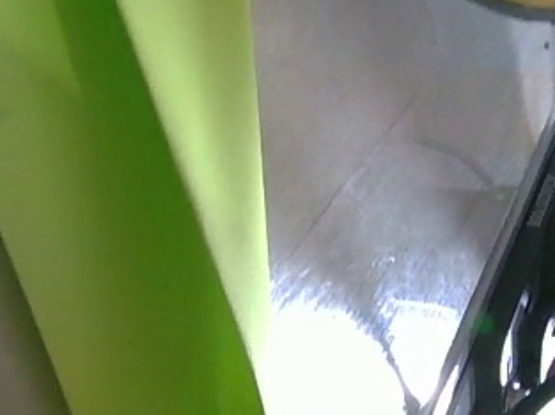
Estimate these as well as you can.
camera range to point (343, 391) (cm) = 15
depth margin point (424, 243) over point (38, 165) (cm) = 12
lens-to-point (456, 284) distance (cm) = 22
viewer distance to point (190, 259) (cm) = 8
point (456, 284)–point (488, 167) distance (cm) = 5
point (70, 274) depth (from camera) (cm) = 7
measured depth of point (488, 167) (cm) = 24
